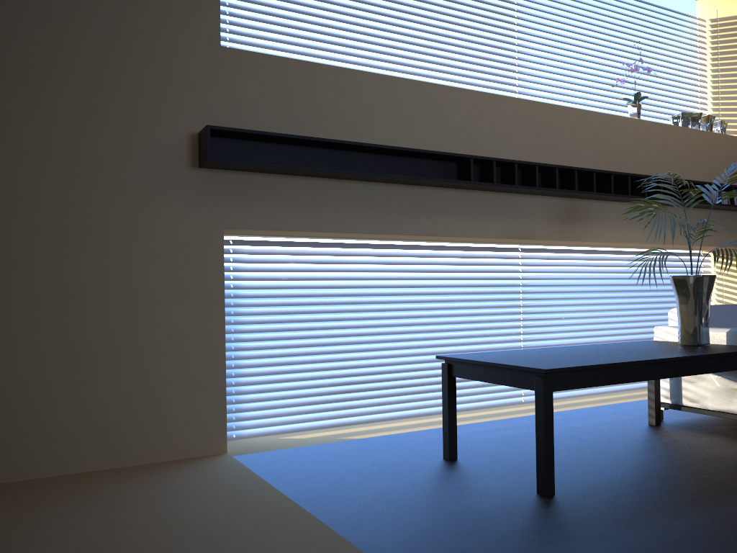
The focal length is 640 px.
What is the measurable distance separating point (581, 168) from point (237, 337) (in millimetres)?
3042

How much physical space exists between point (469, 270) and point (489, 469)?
2166mm

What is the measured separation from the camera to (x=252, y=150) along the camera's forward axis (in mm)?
4038

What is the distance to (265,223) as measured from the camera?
4.11 m

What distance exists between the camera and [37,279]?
11.4 ft

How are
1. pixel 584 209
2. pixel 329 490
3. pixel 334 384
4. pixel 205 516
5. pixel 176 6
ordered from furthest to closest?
pixel 584 209 > pixel 334 384 > pixel 176 6 > pixel 329 490 > pixel 205 516

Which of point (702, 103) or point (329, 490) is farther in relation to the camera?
point (702, 103)

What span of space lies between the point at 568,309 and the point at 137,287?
3.85 metres

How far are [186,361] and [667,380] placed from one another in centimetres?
337

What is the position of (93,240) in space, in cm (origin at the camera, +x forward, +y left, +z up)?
(362, 156, 30)

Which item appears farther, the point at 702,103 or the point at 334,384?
the point at 702,103

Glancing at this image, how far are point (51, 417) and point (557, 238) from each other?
3.95 meters

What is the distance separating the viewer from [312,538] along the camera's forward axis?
2.53 metres

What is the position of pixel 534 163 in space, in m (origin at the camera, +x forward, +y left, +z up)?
(4.94, -1.28, 1.01)

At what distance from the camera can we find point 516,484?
3.21m

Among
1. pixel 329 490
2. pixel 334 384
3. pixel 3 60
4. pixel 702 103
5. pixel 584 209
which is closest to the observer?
pixel 329 490

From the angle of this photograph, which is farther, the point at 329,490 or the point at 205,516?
the point at 329,490

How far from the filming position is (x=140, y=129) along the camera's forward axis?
148 inches

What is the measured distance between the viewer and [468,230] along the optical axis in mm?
4883

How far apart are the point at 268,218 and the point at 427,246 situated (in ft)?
4.98

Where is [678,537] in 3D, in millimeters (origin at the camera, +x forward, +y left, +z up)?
(2479, -1204, -948)

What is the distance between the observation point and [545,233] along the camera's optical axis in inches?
207

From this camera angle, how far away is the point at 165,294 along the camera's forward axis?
380cm
